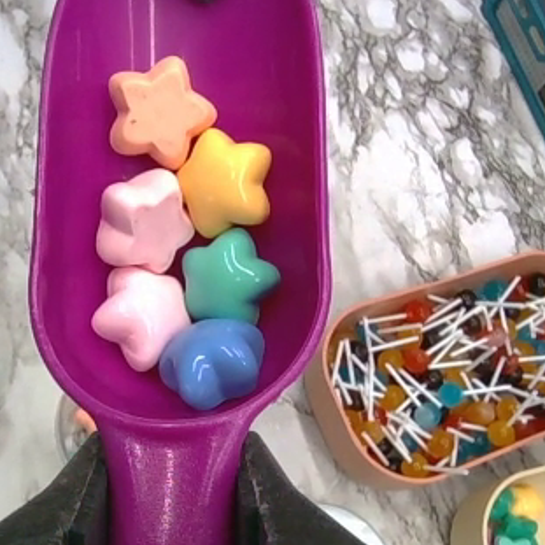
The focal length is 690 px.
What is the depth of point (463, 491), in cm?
39.3
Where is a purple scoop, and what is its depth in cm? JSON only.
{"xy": [67, 197], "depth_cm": 14.4}
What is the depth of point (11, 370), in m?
0.37
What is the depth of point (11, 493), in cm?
35.0
